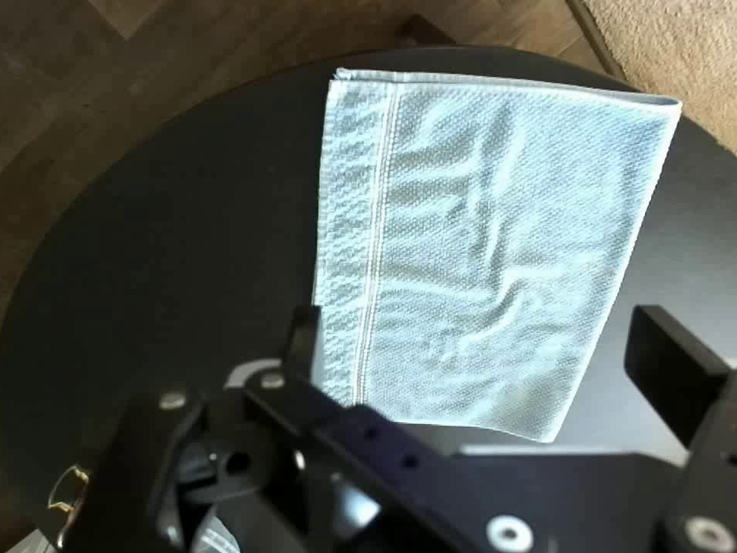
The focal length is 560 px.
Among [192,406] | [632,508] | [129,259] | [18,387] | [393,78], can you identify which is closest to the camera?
[632,508]

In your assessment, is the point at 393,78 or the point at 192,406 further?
the point at 393,78

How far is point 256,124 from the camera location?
53.0cm

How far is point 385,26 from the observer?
1.274 metres

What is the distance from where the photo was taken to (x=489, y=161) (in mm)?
531

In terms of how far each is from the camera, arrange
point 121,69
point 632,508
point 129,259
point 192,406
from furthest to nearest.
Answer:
point 121,69 → point 129,259 → point 192,406 → point 632,508

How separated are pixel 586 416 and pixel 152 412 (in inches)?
27.82

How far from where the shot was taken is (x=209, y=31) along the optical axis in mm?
1266

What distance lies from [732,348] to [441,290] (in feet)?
1.230

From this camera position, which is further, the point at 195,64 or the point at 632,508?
the point at 195,64

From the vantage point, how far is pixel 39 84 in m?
1.307

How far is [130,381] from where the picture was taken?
2.264 feet

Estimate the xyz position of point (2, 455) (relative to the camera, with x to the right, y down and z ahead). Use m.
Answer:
(-0.482, 0.235, 0.747)

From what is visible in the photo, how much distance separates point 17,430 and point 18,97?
0.927 meters

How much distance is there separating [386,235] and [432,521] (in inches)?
19.66

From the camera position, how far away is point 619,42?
1.240 meters

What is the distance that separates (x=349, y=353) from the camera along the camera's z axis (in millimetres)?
643

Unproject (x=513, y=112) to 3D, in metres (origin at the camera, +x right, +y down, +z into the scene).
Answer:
(0.133, -0.150, 0.514)

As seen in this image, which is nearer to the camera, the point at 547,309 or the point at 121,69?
the point at 547,309

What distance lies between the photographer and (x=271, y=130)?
0.530 m

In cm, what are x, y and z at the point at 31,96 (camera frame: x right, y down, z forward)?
(-78.3, -41.9, 132.0)

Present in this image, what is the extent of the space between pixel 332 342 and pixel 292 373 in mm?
518

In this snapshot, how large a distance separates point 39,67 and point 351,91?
3.671ft
